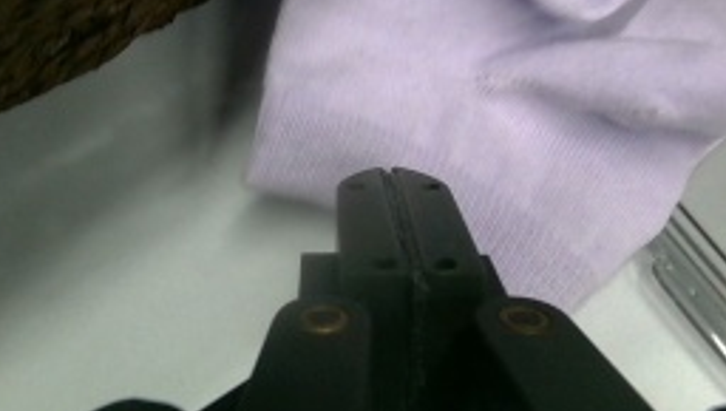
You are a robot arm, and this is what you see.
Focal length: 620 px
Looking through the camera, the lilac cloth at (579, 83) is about 101 millimeters away.
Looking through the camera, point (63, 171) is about 113 millimeters away.
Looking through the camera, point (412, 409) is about 77 millimeters away.
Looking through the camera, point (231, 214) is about 119 millimeters away.
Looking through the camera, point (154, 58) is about 124 millimeters away.
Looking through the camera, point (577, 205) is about 100 millimeters away.
